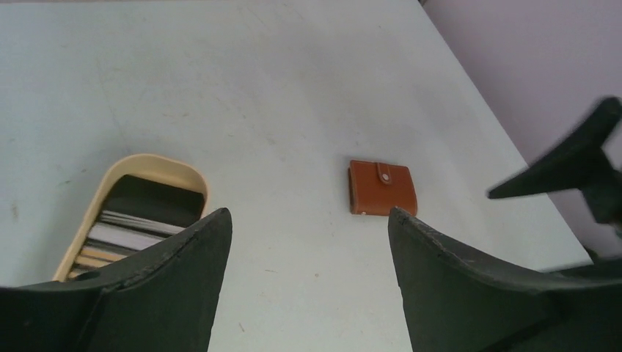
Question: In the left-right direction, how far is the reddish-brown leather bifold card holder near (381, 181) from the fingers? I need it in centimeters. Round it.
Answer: right: 10

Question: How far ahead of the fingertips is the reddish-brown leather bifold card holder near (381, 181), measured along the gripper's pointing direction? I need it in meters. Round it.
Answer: 0.20

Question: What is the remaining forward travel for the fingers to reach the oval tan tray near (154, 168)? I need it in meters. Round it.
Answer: 0.15

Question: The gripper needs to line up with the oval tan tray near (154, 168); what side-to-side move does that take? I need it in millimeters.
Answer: left: 172

